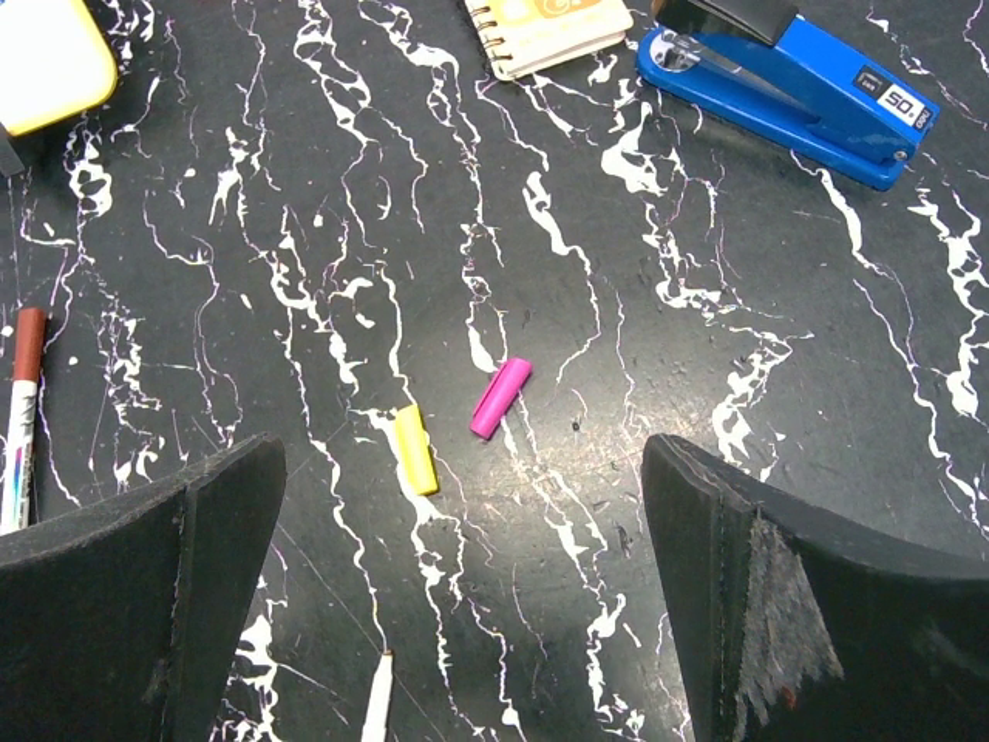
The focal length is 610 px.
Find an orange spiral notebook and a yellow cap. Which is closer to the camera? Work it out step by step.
Orange spiral notebook: at (527, 34), depth ≈ 34.3 cm
Yellow cap: at (413, 447), depth ≈ 28.9 cm
Comparison: 28.9 < 34.3
Closer: yellow cap
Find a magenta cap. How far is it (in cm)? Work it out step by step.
Pixel: (516, 370)
Edge pixels: (475, 433), (522, 358)
Apparent size = √((522 − 475)² + (433 − 358)²) = 89 px
Actual size ≈ 4.2 cm
Distance = focal length × actual size / apparent size = 610 × 4.2 / 89 = 28.8 cm
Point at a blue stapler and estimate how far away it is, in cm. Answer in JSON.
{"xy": [750, 61], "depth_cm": 29.3}
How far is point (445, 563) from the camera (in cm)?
28.1
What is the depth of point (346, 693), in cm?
27.1
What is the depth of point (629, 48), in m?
0.346
